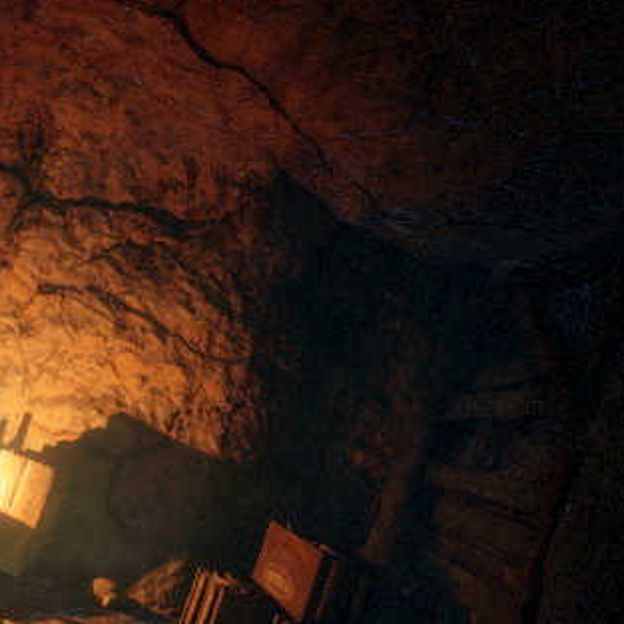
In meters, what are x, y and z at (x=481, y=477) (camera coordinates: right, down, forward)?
(1.38, 1.38, 5.36)

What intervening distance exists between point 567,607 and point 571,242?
3601 mm

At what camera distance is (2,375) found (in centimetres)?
666

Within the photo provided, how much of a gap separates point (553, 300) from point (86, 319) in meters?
4.88

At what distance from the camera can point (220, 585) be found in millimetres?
5464

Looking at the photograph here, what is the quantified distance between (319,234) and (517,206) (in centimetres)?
220

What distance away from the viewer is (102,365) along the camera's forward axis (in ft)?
22.0

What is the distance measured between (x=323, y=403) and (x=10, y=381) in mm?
3487

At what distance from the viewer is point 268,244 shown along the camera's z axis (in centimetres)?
675

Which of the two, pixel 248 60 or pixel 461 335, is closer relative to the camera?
pixel 248 60

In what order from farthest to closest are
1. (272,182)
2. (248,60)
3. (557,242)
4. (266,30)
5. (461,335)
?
(461,335), (272,182), (557,242), (248,60), (266,30)

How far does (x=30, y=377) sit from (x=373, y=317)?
390cm

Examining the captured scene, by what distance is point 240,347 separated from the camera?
6803 mm

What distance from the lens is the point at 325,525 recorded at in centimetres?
696

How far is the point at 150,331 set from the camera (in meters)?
6.75

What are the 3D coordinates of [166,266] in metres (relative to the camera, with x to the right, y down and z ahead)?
(-1.57, -0.48, 6.80)

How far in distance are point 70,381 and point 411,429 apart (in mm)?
3734

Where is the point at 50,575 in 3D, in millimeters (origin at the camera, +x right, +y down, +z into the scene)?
(-2576, 2609, 5864)

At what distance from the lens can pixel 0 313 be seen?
648 centimetres

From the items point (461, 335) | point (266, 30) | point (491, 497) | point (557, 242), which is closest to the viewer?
point (266, 30)

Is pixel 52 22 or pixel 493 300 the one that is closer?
pixel 52 22

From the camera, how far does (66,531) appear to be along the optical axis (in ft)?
20.9

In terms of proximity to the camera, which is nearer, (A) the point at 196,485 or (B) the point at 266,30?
(B) the point at 266,30
